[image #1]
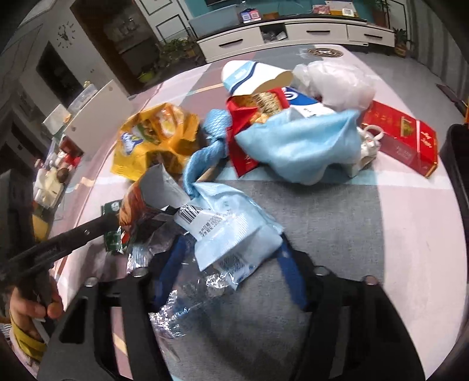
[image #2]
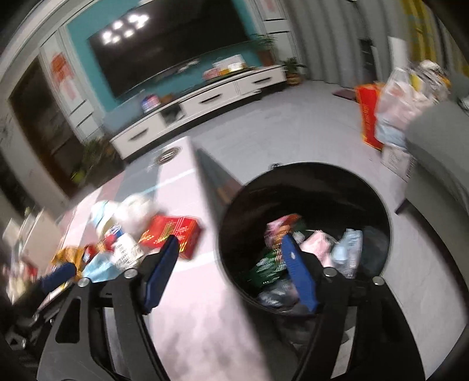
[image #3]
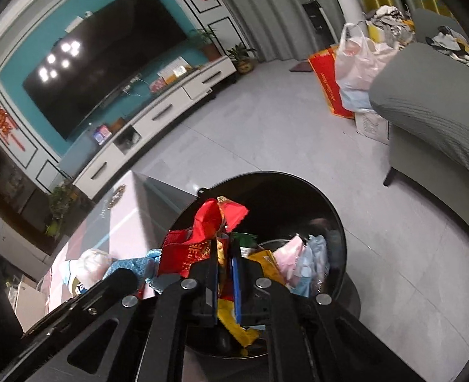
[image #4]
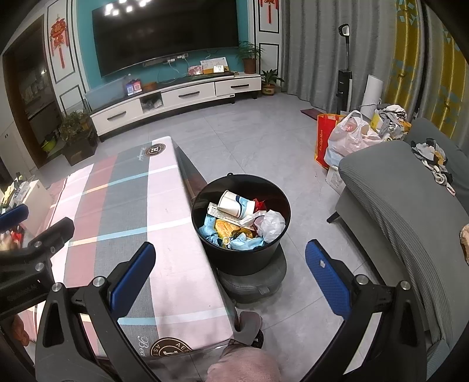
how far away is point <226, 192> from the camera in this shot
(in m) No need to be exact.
0.47 m

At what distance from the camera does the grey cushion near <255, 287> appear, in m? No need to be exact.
0.43 m

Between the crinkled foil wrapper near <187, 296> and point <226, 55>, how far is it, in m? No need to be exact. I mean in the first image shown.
1.89 m

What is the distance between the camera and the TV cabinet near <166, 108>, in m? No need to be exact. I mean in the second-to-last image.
1.65 m

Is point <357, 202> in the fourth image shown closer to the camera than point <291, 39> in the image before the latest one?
yep

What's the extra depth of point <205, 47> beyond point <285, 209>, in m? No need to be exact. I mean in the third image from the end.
1.19 m

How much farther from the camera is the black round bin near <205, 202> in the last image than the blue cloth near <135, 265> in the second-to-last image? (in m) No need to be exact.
0.33 m

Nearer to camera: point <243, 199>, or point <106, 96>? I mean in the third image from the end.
point <243, 199>

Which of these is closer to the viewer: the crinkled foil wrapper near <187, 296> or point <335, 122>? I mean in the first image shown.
point <335, 122>

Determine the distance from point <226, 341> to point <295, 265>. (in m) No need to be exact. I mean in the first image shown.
0.08 m

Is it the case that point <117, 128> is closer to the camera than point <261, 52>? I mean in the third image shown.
yep

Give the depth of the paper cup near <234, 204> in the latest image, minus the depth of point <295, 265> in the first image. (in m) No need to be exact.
0.35 m

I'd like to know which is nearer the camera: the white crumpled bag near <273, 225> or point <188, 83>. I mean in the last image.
the white crumpled bag near <273, 225>

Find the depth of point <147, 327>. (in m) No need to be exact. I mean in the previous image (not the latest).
0.06 m

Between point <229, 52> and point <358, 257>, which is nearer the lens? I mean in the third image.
point <358, 257>

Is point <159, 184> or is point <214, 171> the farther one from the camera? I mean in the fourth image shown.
point <214, 171>

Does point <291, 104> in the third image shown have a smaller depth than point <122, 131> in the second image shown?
yep

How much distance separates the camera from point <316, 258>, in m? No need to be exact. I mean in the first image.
0.11 m

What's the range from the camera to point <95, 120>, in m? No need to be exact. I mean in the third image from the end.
1.58 m

